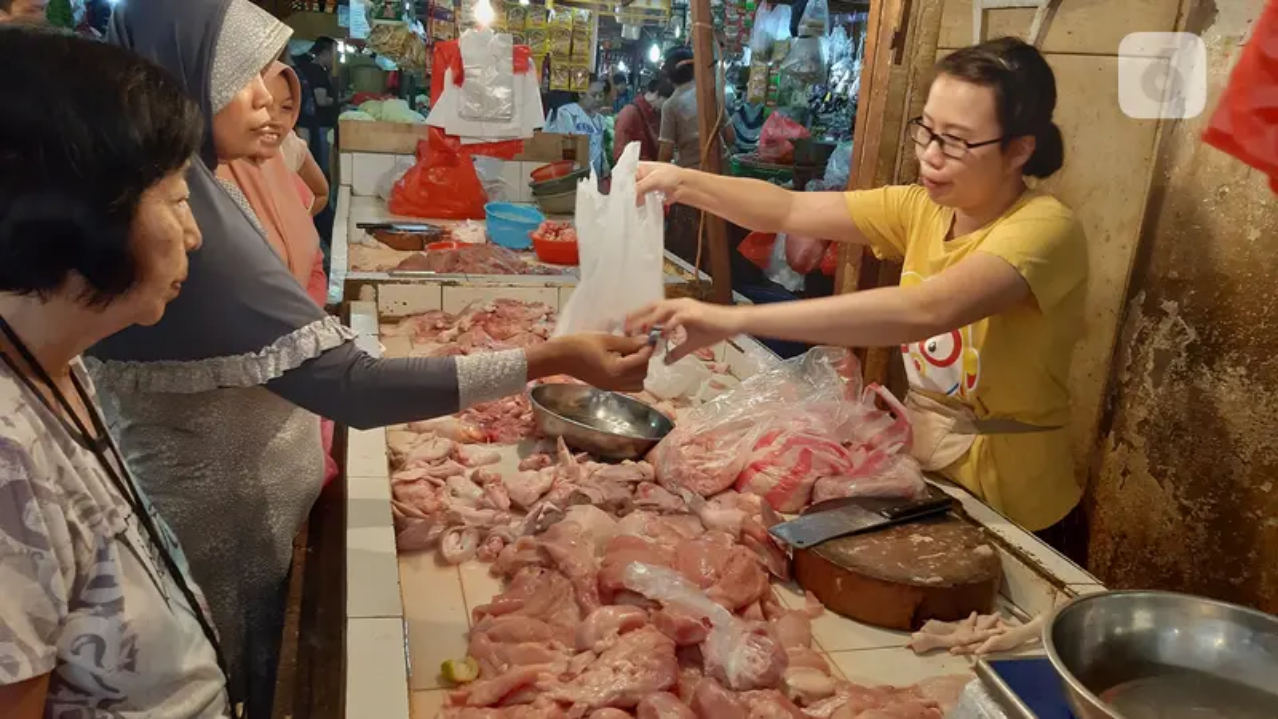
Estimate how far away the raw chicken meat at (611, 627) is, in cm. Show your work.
Opposite edges: (576, 646), (647, 613)
Physical span: about 19.0 cm
Apparent span = sqrt((647 - 576)^2 + (646 - 613)^2) = 78 px
Focal length: about 910 px
Depth = focal length * physical span / apparent span = 910 * 19.0 / 78 = 221.7 cm
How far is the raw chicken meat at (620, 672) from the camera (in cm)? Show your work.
Opposite edges: (548, 695), (670, 639)
Physical span: about 30.4 cm
Apparent span = sqrt((670 - 548)^2 + (695 - 639)^2) = 134 px
Depth = focal length * physical span / apparent span = 910 * 30.4 / 134 = 206.4 cm
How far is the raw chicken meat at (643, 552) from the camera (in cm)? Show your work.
Opposite edges: (599, 587), (672, 552)
Physical span: about 22.0 cm
Apparent span = sqrt((672 - 599)^2 + (587 - 552)^2) = 81 px
Depth = focal length * physical span / apparent span = 910 * 22.0 / 81 = 247.2 cm
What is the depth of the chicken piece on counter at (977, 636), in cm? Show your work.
Opposite edges: (912, 634), (1041, 633)
Physical span: about 33.1 cm
Apparent span = sqrt((1041 - 912)^2 + (634 - 633)^2) = 129 px
Depth = focal length * physical span / apparent span = 910 * 33.1 / 129 = 233.5 cm
